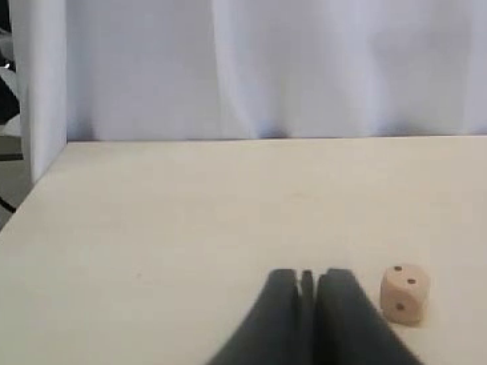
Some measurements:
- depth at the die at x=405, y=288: 42 centimeters.
